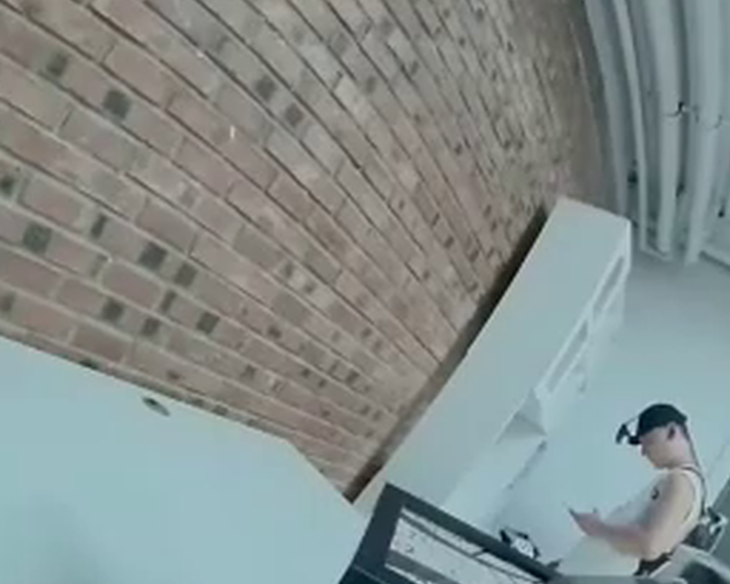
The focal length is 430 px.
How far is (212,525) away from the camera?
456mm

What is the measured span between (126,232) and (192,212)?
0.125 m

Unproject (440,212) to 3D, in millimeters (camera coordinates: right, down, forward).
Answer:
(207, -215, 1278)

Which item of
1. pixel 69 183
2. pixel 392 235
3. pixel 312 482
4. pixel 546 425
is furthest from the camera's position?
pixel 546 425

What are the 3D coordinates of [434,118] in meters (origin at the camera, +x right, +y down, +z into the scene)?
(0.184, -0.420, 1.130)

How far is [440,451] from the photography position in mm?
1451

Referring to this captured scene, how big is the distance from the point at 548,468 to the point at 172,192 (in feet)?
7.212

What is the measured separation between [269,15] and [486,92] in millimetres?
724

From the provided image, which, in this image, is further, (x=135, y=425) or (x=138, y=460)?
(x=135, y=425)

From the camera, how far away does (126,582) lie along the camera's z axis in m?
0.267

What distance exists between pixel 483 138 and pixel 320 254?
0.646 meters

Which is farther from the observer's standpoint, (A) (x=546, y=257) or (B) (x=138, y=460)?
(A) (x=546, y=257)

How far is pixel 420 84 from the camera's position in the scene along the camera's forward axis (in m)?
1.053

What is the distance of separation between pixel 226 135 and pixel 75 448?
1.877ft

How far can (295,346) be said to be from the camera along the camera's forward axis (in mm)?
1034

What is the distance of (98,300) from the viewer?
629mm

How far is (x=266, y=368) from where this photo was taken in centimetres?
99.2

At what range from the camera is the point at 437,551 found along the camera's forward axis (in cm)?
23.2

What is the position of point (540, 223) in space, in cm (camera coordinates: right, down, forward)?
(68.1, -27.1, 182.2)

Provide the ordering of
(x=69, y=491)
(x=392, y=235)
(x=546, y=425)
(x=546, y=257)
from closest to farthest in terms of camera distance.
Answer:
(x=69, y=491) → (x=392, y=235) → (x=546, y=257) → (x=546, y=425)

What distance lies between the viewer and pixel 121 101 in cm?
57.2

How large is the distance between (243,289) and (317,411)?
49.9 cm
